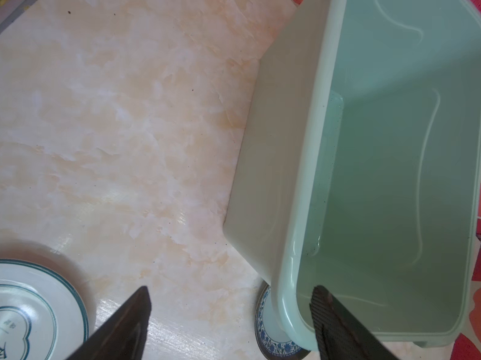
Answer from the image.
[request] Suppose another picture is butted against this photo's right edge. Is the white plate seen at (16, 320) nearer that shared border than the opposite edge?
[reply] No.
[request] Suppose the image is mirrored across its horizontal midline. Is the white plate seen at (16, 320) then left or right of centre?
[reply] Left.
